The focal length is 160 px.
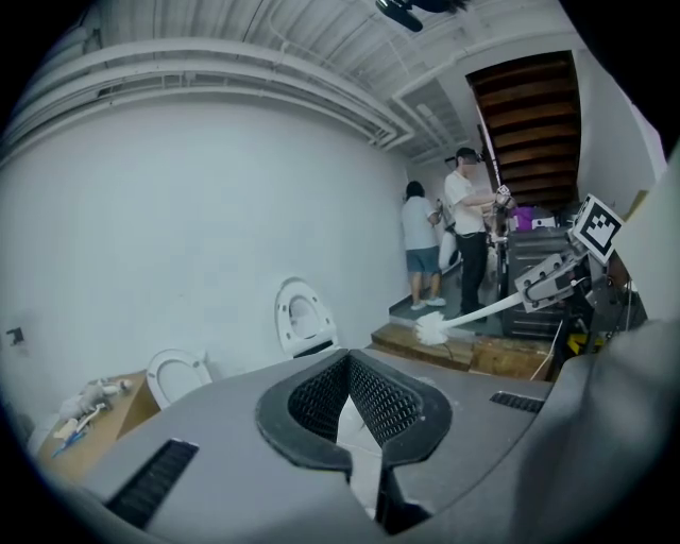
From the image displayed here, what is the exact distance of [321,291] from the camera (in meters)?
1.372

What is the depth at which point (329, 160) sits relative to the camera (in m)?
1.420

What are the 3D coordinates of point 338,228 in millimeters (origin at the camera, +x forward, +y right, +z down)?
(1485, -52, -403)

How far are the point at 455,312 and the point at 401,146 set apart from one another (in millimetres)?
2608

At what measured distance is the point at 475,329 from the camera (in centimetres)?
121.9

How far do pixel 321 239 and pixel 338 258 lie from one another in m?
0.241

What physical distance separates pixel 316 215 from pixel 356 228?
0.471 m

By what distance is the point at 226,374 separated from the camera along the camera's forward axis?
2.897 feet

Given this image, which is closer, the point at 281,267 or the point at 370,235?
the point at 281,267

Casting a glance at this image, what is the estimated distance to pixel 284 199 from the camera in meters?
1.162

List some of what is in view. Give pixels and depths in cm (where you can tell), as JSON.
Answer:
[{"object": "toilet", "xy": [300, 319], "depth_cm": 113.8}, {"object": "brush", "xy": [434, 329]}]

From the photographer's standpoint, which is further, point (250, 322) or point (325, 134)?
point (325, 134)

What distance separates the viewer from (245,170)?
96.6 centimetres

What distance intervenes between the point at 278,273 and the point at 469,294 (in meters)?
1.867

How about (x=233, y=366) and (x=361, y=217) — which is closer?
(x=233, y=366)

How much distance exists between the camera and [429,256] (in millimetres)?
1878

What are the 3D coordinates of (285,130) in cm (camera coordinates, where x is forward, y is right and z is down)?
(111.4, -52.3, -126.6)

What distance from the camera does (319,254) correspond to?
1362mm
